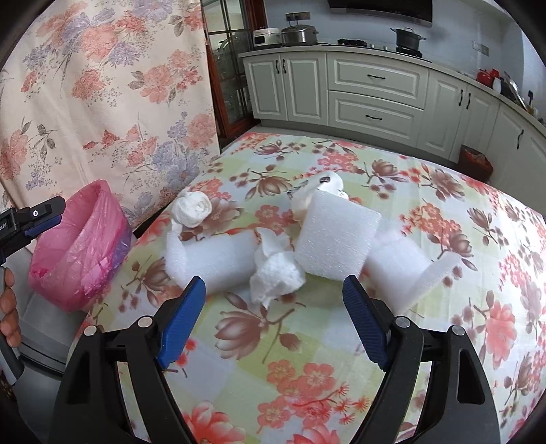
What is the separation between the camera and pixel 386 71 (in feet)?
3.19

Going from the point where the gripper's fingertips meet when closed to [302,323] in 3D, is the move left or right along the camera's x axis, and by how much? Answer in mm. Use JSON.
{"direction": "right", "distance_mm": 25}

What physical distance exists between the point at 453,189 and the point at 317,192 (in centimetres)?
28.8

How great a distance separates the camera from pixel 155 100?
16.52 inches

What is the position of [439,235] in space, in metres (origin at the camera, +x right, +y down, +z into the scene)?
(0.214, 0.013, 0.211)

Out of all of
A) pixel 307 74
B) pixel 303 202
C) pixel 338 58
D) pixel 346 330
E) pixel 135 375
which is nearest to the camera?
pixel 135 375

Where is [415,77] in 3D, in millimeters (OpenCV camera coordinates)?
(924, -970, 880)

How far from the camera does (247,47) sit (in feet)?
4.99

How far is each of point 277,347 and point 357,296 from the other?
0.11m

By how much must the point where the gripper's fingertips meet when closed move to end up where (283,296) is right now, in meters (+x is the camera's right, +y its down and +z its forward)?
(0.007, 0.033, 0.070)

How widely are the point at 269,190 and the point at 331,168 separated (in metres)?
0.11

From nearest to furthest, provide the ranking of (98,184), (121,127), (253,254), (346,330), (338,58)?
(346,330) → (253,254) → (98,184) → (121,127) → (338,58)

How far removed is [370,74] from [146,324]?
63.85 inches

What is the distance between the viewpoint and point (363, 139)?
1.46 m

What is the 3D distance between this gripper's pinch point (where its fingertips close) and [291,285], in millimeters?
48

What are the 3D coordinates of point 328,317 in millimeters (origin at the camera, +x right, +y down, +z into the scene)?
(51, 85, 178)

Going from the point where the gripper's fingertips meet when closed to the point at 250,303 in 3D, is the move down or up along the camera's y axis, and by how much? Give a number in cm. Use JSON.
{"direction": "down", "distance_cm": 4.1}

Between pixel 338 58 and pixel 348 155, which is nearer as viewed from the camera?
pixel 348 155

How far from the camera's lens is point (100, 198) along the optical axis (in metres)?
0.24

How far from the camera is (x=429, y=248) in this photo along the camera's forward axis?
0.667 ft

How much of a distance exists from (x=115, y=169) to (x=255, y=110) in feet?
5.59

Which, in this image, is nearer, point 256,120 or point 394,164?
point 394,164

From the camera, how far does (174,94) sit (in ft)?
1.50

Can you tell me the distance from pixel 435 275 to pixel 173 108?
653 mm

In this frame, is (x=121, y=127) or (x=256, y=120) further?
(x=256, y=120)

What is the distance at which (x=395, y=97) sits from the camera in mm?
1074

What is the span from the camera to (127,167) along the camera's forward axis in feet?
1.38
